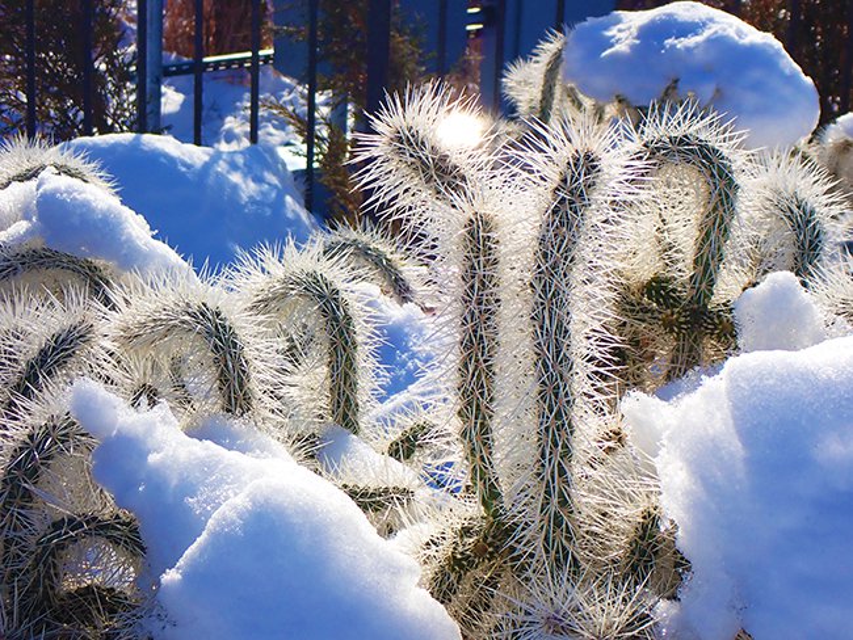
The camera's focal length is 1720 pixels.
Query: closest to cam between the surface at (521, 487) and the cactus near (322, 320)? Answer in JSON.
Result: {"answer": "surface at (521, 487)"}
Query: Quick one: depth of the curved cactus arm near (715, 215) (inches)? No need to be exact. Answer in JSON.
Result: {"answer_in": 49}
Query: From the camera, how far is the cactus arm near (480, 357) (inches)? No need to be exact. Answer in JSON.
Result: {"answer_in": 43}
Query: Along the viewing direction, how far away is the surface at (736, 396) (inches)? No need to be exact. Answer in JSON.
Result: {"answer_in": 39}
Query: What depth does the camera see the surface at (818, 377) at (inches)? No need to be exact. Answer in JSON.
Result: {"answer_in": 38}
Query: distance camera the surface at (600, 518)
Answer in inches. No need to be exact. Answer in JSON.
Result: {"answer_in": 42}
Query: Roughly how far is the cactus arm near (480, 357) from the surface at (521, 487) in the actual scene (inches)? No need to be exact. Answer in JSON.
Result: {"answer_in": 3}
